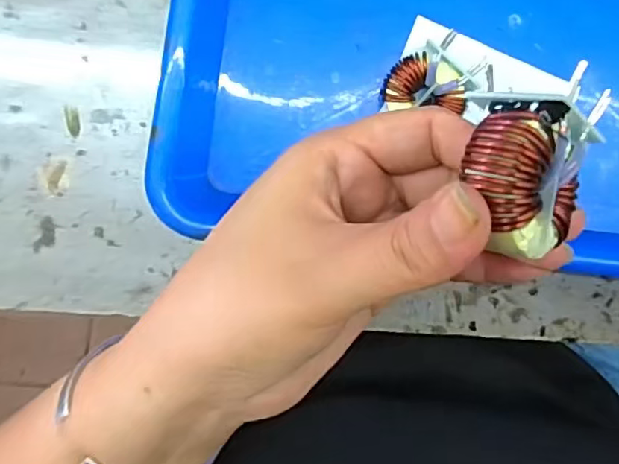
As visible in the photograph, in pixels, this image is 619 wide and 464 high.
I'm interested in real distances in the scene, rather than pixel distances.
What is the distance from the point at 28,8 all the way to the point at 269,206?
20.1 centimetres

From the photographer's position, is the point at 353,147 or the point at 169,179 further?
the point at 169,179

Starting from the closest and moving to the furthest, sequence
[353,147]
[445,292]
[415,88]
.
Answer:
[353,147] < [415,88] < [445,292]

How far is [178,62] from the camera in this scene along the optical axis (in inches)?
10.46

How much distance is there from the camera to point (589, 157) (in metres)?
0.28

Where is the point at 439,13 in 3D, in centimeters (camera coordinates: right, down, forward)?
(6.7, -11.4, 27.4)

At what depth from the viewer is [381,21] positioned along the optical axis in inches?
10.91

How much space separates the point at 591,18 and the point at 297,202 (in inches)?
8.34

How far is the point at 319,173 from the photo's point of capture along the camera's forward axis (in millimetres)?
179

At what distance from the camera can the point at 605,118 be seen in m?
0.28

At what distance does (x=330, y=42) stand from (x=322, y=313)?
0.17m

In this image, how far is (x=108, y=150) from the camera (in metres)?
0.30

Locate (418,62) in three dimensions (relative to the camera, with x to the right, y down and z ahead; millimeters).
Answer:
(52, -82, 259)

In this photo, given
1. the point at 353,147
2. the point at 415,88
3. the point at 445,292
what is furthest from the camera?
the point at 445,292

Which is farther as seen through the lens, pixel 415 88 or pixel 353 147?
pixel 415 88

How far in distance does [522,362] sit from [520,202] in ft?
0.86

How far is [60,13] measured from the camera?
0.969 feet

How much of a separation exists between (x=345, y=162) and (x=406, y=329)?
5.68 inches

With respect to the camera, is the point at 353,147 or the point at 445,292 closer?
the point at 353,147

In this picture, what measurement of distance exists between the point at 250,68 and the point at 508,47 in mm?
133

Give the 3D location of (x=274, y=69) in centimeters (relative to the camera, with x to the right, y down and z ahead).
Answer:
(-1.6, -8.3, 28.5)

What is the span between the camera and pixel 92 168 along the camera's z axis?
304mm

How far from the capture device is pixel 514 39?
27.2cm
